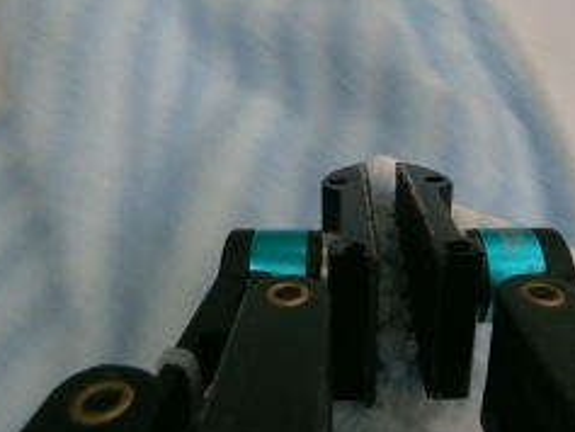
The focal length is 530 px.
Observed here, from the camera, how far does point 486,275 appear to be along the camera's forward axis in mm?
79

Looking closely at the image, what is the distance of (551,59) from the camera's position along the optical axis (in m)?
0.181

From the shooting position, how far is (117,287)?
0.148 m

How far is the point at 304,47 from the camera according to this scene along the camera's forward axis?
189mm

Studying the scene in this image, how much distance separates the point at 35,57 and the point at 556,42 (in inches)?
7.44

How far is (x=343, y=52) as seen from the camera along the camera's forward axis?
0.187 meters

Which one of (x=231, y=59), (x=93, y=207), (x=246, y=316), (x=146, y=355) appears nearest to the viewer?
(x=246, y=316)

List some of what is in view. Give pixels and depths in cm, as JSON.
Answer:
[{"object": "towel", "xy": [214, 83], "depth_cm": 18.2}]

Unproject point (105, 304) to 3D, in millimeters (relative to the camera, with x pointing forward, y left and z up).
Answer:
(147, 48, -24)

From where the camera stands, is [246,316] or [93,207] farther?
[93,207]

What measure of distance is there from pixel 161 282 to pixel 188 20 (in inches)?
4.10

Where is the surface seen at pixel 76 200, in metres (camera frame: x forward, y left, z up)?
(0.162, 0.063, 0.005)

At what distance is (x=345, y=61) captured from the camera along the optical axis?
7.27 inches

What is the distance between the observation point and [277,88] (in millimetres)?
180

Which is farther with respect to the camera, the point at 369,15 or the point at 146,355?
the point at 369,15

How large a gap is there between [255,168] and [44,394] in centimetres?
8.2

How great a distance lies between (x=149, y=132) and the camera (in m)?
0.171

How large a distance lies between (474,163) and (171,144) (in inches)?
3.78
